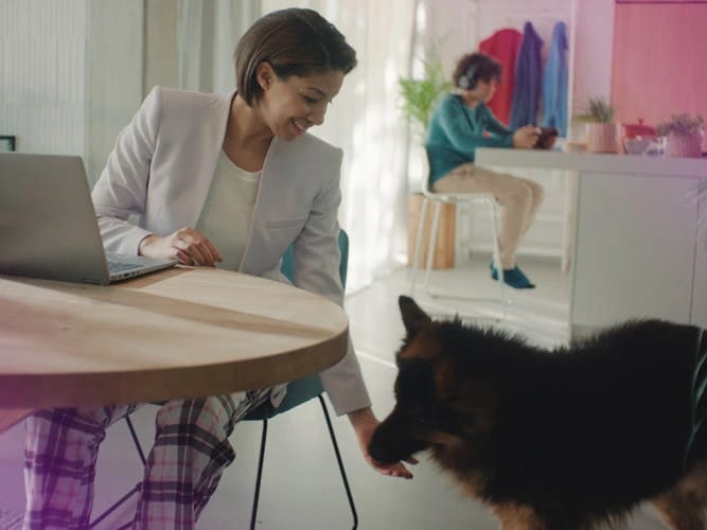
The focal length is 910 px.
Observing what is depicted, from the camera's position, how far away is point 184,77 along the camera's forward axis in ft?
12.1

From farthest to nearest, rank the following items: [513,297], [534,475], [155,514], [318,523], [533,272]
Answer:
[533,272]
[513,297]
[318,523]
[534,475]
[155,514]

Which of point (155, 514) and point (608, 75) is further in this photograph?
point (608, 75)

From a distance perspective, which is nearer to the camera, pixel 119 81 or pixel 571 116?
pixel 119 81

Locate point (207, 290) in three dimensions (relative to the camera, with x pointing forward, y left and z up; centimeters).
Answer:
(136, 22, -4)

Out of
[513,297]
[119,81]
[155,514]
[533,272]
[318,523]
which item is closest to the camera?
[155,514]

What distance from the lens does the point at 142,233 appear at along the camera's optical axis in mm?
1697

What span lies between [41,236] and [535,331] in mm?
3663

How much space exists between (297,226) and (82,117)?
2.19m

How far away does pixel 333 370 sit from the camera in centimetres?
162

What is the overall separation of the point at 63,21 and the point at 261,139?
2145mm

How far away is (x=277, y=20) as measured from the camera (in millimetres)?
1785

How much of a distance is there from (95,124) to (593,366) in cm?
234

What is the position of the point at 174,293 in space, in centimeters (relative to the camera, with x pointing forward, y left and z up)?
(132, 26, -4)

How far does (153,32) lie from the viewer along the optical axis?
353 centimetres

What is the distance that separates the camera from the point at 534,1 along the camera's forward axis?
717cm

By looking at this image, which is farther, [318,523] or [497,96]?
[497,96]

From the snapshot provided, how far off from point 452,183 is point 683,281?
1747 millimetres

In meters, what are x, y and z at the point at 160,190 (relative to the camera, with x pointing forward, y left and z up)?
(1.85, 0.39, 0.15)

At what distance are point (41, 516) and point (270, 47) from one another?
951mm

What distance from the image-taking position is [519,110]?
711 centimetres

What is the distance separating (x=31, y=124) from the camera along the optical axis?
3869 mm

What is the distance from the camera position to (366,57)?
5649 mm
